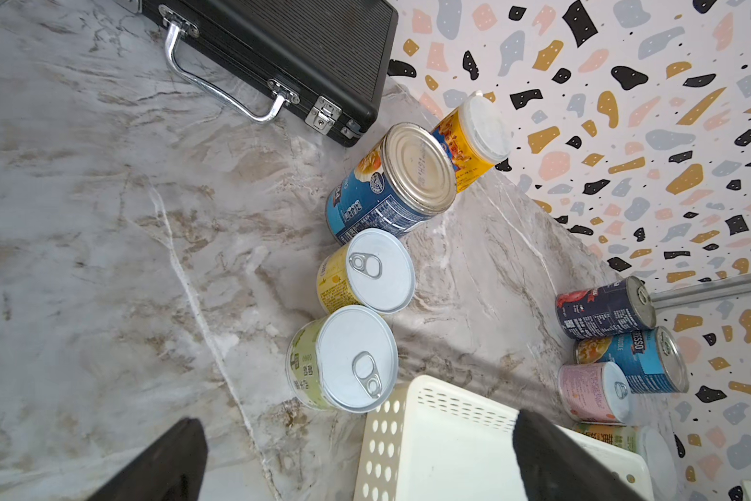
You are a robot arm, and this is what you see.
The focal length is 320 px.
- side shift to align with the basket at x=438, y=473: right 0.08 m
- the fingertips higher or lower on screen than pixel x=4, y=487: higher
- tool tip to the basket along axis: 0.13 m
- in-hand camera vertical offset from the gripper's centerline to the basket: down 0.24 m
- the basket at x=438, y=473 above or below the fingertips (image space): below
